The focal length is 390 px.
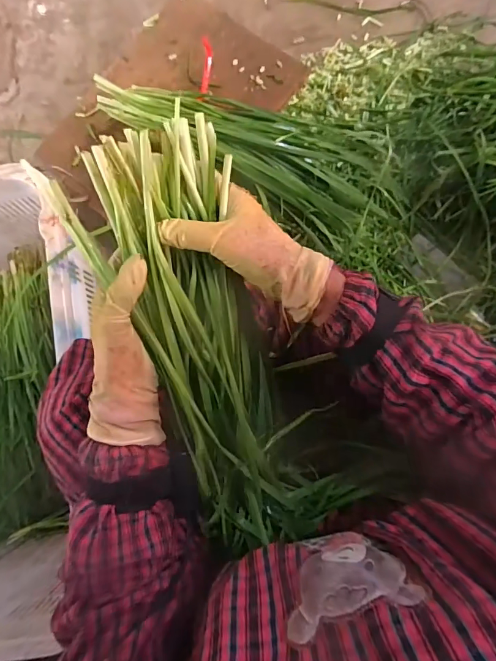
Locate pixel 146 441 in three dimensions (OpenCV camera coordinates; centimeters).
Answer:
(-9.1, 10.0, 35.1)

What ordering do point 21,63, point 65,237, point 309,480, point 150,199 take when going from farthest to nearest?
point 21,63 > point 65,237 > point 309,480 > point 150,199

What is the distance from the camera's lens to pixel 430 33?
0.95 m

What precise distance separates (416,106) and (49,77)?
3.125 feet

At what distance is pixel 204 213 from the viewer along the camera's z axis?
31.9 cm

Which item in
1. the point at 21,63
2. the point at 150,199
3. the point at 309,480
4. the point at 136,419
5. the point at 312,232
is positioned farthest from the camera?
the point at 21,63

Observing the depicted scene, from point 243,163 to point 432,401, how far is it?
1.561ft

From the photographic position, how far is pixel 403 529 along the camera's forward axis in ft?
0.97

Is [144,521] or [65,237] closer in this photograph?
[144,521]

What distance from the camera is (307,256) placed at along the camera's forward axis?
313 millimetres

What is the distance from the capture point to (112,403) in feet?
1.08

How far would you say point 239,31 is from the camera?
689 millimetres

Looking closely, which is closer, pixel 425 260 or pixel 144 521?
pixel 144 521

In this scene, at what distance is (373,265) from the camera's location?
82.8cm

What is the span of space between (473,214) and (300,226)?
37.0 cm

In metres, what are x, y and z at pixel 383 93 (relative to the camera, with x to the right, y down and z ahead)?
(0.315, -0.550, 0.909)

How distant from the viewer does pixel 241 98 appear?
685 millimetres

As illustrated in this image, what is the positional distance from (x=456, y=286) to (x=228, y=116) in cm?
55.2

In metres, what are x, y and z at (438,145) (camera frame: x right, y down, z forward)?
(0.395, -0.383, 0.809)

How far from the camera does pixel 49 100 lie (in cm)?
105.5

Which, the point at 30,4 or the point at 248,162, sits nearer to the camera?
the point at 248,162

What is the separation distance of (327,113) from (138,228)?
0.80 m

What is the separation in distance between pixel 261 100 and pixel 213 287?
51.0 cm
